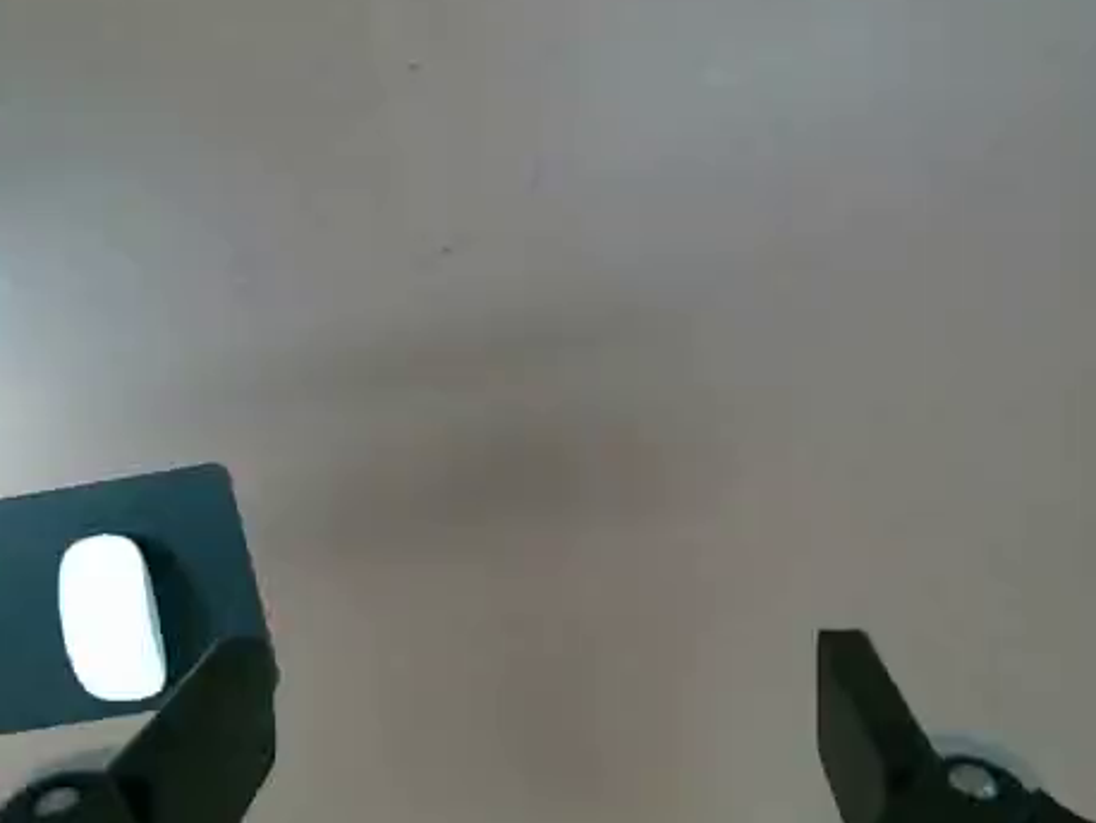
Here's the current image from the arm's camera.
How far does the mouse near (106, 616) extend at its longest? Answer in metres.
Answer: 0.112 metres
